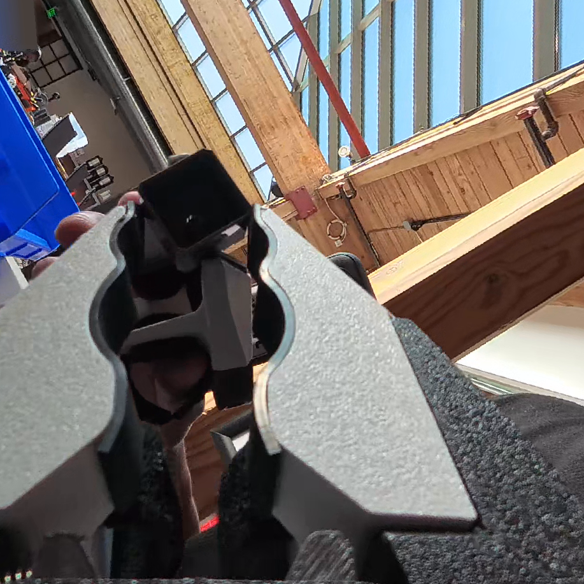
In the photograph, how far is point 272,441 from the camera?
0.244ft

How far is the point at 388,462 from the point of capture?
7.4cm

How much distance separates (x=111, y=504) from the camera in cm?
7.0

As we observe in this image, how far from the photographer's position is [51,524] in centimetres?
6.1

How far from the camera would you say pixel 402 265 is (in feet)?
3.427

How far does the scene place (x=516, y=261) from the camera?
3.257ft

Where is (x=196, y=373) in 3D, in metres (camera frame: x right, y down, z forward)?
(-0.040, 0.032, 0.202)

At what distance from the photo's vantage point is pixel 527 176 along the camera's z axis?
3.666 meters

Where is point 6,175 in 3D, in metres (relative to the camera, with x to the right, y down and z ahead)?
(-0.235, -0.096, 0.381)

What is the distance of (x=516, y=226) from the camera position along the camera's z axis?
0.985 meters

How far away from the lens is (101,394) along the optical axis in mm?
76
